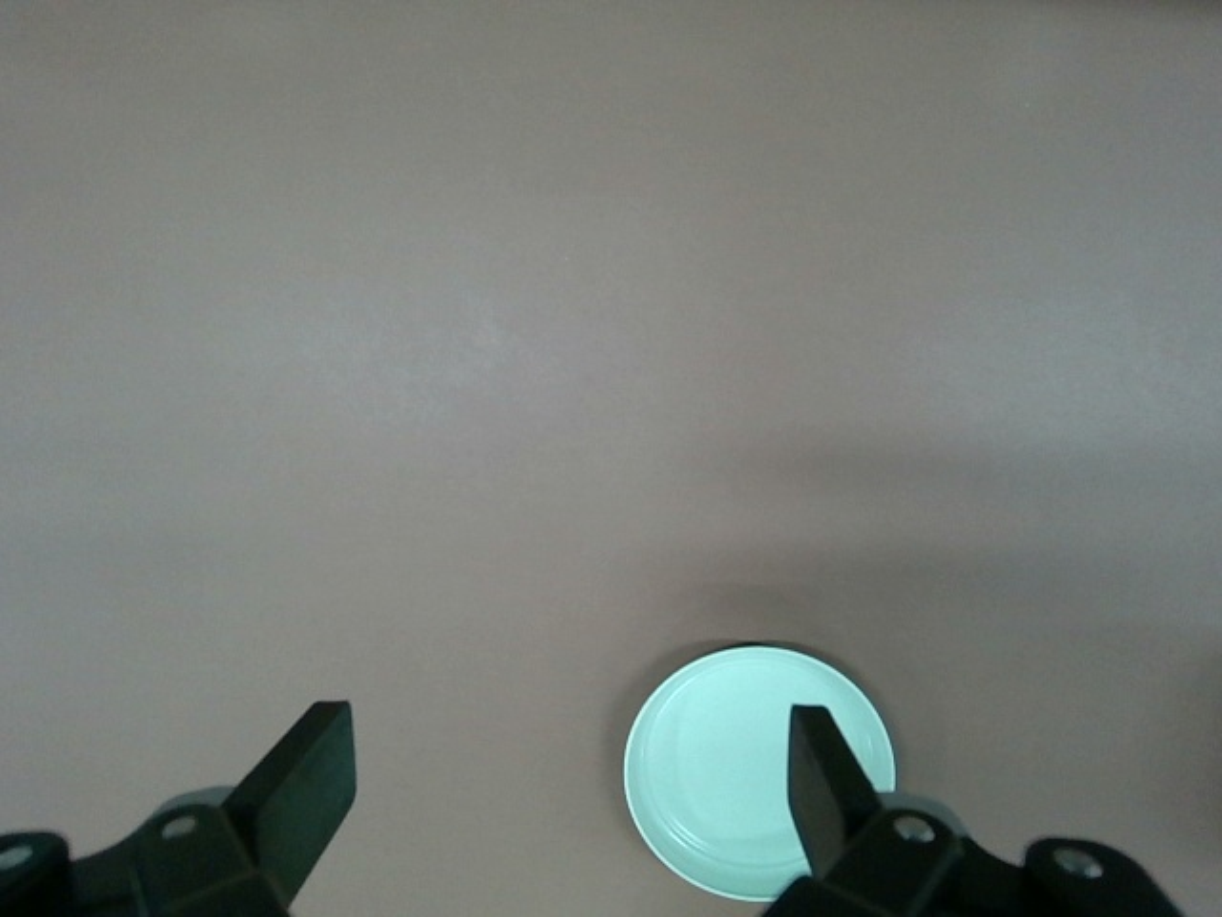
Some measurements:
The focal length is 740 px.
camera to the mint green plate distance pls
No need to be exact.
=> 55 centimetres
